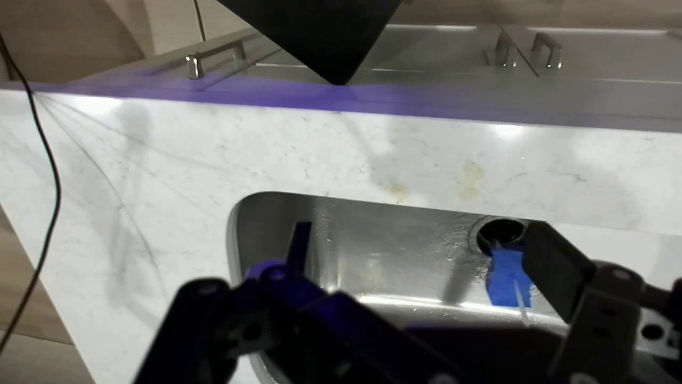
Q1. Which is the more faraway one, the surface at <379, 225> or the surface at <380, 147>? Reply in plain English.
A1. Seen from the camera, of the surface at <379, 225> and the surface at <380, 147> the further one is the surface at <379, 225>.

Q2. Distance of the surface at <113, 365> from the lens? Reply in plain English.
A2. From the lens, the surface at <113, 365> is about 70.6 cm away.

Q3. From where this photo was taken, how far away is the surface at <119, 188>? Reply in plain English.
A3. The range from the camera to the surface at <119, 188> is 48.0 cm.

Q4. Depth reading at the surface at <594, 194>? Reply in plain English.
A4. The surface at <594, 194> sits 34.7 cm from the camera.

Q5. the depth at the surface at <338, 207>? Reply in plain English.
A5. The depth of the surface at <338, 207> is 71.1 cm.

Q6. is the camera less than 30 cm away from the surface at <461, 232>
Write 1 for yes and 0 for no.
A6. 0

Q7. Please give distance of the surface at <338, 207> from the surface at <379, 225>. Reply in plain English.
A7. Measured in 3D, the distance from the surface at <338, 207> to the surface at <379, 225> is 8.1 cm.

